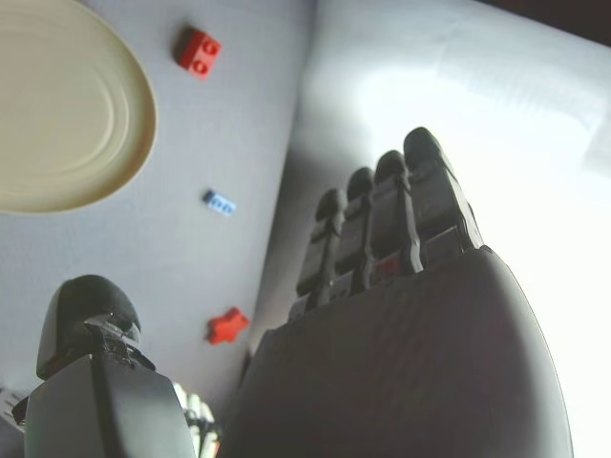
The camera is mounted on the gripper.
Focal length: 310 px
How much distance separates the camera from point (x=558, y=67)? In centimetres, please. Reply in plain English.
Point (x=558, y=67) sits 16.1 centimetres from the camera.
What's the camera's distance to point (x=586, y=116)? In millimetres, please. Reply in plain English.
The estimated depth of point (x=586, y=116) from the camera is 164 millimetres.
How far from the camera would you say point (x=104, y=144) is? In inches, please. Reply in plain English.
Point (x=104, y=144) is at a depth of 7.5 inches.
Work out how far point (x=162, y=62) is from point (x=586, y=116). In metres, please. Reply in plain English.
Point (x=162, y=62) and point (x=586, y=116) sit about 0.248 metres from each other.
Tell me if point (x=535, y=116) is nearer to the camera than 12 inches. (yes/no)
Yes
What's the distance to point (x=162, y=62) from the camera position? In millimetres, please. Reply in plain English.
Point (x=162, y=62) appears at a camera distance of 192 millimetres.
